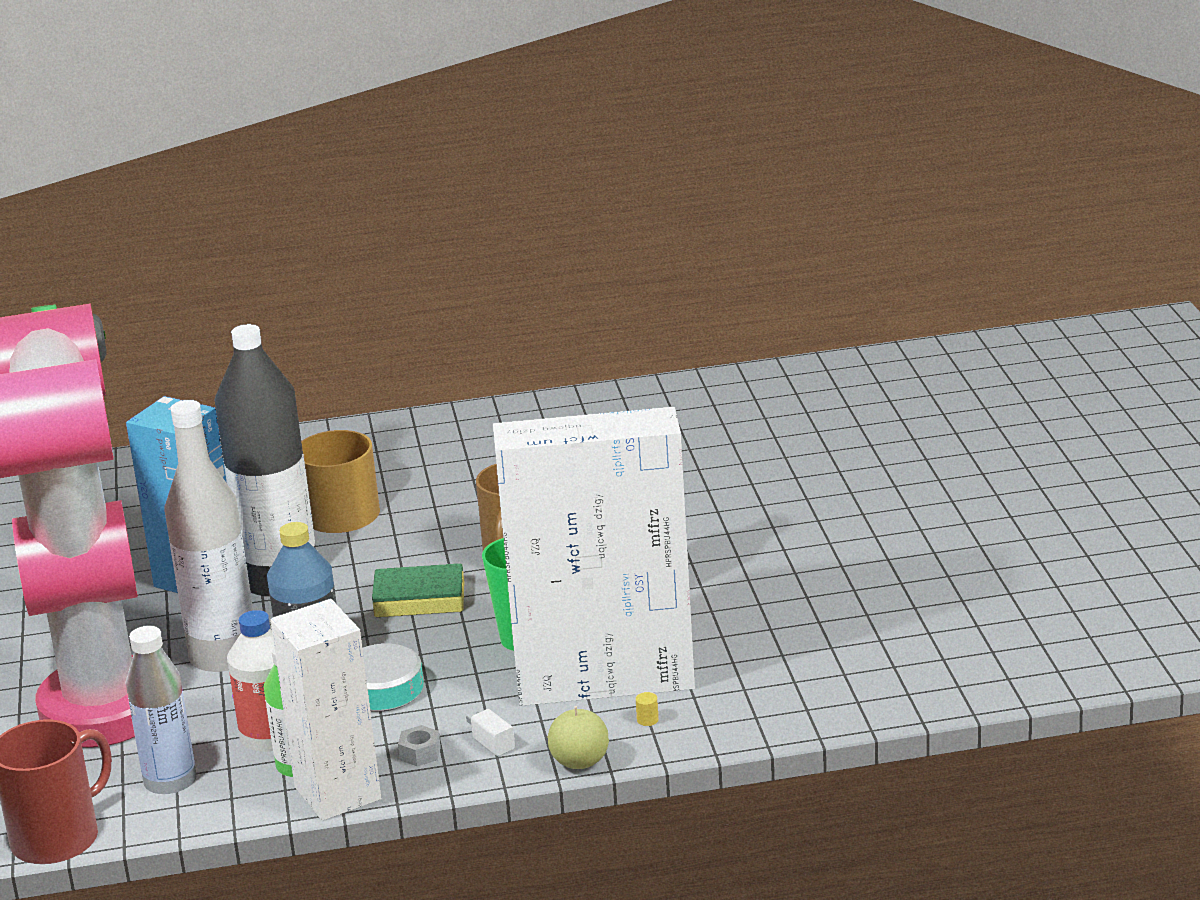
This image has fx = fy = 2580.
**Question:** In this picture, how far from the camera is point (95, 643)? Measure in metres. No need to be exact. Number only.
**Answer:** 2.6

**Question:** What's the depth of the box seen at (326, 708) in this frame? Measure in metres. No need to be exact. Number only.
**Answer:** 2.5

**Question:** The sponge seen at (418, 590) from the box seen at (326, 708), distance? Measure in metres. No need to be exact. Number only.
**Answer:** 0.4

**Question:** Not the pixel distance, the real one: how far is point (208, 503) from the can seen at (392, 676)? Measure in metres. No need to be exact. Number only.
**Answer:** 0.3

